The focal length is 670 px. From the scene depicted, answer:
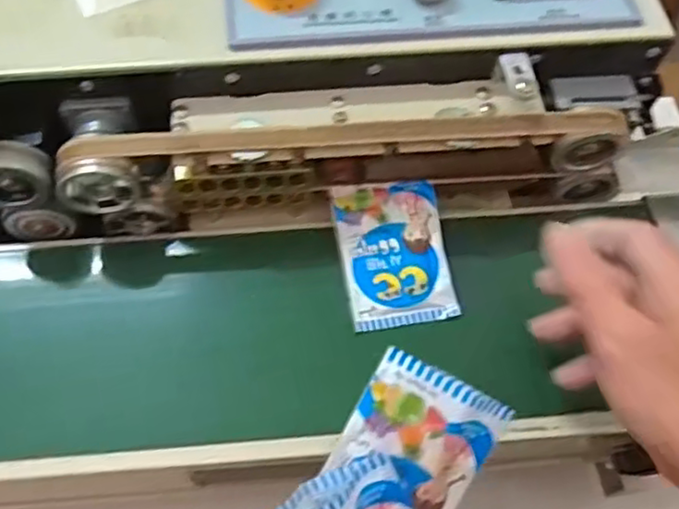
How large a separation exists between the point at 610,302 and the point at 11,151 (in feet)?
1.093

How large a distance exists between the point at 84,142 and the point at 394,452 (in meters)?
0.249

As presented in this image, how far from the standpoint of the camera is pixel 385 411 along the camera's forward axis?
292mm

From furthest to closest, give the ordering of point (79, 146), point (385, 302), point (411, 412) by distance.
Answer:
point (385, 302) > point (79, 146) > point (411, 412)

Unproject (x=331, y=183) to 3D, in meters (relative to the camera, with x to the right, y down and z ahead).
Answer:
(-0.007, -0.048, 0.438)

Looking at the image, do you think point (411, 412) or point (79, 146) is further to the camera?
point (79, 146)

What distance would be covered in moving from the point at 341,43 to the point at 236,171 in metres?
0.101

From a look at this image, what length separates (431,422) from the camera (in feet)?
0.959

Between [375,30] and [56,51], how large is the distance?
0.193 metres

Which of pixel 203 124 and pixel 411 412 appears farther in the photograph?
pixel 203 124

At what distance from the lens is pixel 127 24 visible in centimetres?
39.9

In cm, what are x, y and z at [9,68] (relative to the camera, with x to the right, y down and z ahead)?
(-19.6, -11.0, 37.3)

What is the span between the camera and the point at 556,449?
537mm

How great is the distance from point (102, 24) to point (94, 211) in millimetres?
116

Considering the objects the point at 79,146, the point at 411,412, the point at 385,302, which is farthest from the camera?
the point at 385,302

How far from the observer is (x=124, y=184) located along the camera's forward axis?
1.273 ft

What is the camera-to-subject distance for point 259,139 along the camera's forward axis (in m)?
0.387

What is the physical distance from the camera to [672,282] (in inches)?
13.00

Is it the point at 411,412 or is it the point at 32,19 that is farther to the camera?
the point at 32,19

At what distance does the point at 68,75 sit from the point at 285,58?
0.129 metres

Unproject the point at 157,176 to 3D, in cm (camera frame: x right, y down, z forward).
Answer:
(-12.2, -5.2, 43.1)

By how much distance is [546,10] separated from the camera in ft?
1.367

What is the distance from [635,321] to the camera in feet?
1.035
